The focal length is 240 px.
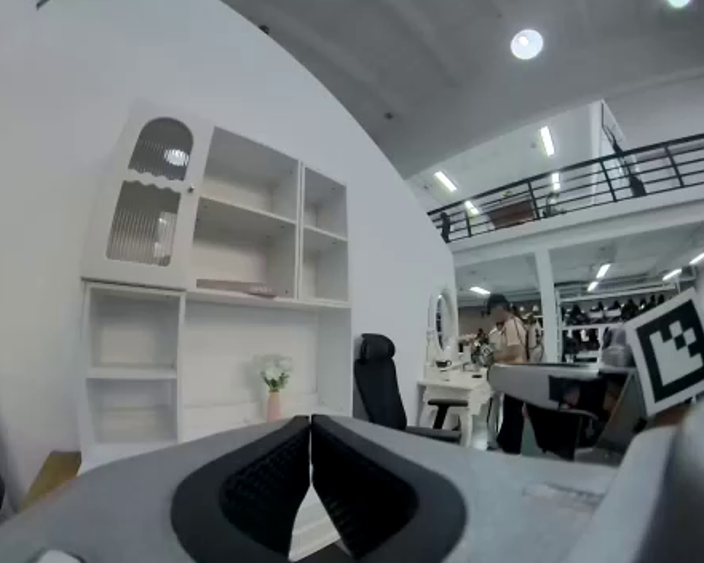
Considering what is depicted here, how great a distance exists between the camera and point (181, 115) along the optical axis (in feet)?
2.077

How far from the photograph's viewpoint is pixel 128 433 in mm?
529

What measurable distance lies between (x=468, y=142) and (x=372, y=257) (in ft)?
15.123

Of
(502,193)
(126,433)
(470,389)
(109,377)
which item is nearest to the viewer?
(109,377)

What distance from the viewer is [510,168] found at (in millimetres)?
4613

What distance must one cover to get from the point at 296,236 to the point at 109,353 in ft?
2.730

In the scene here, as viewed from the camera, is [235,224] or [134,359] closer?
[134,359]

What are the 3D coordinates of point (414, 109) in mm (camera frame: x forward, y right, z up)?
(4621, 1429, 3686)

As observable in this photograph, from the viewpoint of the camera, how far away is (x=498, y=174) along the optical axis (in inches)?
187.45

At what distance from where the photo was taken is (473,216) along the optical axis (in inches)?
179.24

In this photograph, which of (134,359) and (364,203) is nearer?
(134,359)

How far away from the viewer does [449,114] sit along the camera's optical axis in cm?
447.9

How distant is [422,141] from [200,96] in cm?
511.5

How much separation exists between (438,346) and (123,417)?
7.240 feet

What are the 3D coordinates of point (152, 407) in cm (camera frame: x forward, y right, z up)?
(62.4, -71.3, -46.1)

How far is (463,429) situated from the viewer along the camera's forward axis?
1.551 metres

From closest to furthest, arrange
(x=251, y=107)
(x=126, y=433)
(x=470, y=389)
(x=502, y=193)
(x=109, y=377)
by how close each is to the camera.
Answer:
1. (x=109, y=377)
2. (x=126, y=433)
3. (x=251, y=107)
4. (x=470, y=389)
5. (x=502, y=193)

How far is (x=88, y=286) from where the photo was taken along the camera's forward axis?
0.408 m

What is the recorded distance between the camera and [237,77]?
111.0 cm

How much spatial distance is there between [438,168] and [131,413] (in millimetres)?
6493

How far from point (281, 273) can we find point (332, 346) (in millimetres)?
440

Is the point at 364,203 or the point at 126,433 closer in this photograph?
the point at 126,433

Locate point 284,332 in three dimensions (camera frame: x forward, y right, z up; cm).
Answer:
(109.9, -31.8, -24.5)
